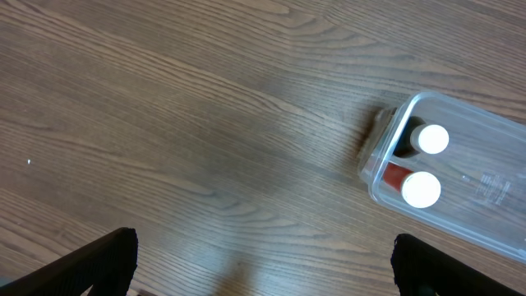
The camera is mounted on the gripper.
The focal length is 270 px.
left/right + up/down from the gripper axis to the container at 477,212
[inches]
Right by 12.3 in; down by 7.1 in.

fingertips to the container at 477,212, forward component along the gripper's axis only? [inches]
~9.3 in.

